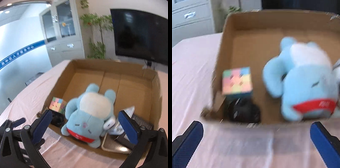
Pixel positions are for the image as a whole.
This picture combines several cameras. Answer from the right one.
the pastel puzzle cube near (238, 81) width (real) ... 5.5 centimetres.
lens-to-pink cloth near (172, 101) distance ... 32.3 centimetres.
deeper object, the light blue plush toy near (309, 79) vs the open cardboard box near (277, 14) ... The open cardboard box.
